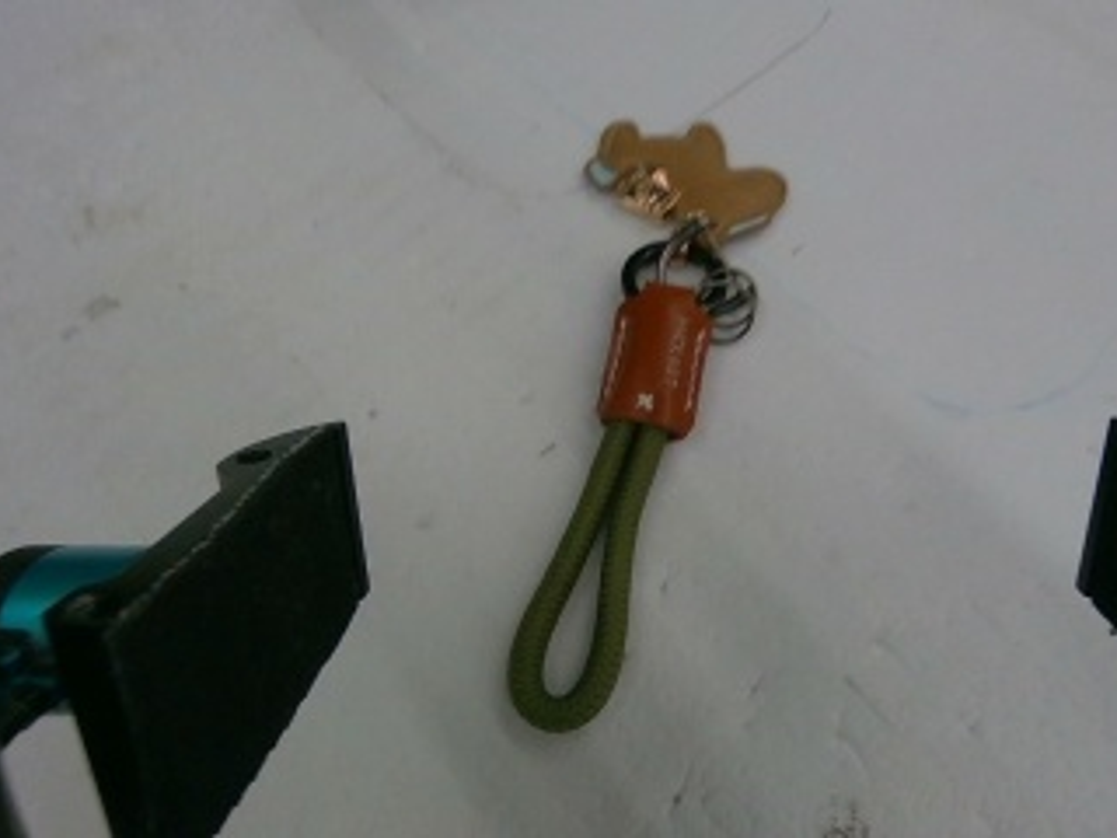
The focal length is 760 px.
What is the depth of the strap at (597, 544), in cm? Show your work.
Real span: about 6.6 cm
Endpoints: (546, 726), (632, 424)
Apparent span = sqrt((632 - 546)^2 + (726 - 424)^2) = 314 px
Depth = focal length * real span / apparent span = 760 * 6.6 / 314 = 16.0 cm
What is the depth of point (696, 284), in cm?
19.8
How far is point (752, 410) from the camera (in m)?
0.185
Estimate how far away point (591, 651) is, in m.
0.155
